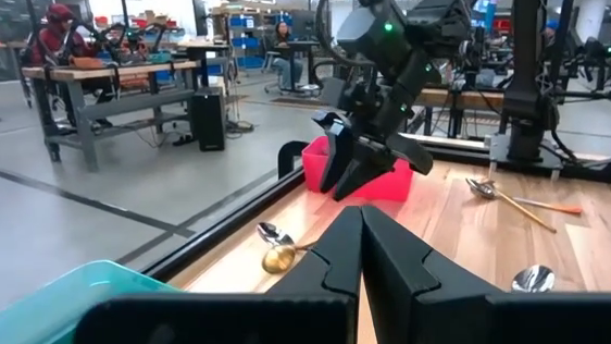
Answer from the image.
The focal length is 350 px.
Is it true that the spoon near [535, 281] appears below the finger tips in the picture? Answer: Yes.
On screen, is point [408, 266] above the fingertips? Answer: No.
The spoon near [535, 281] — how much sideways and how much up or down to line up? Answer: Right: 20.0 centimetres; down: 18.4 centimetres.
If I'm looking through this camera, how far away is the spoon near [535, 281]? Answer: Around 36.0 centimetres.
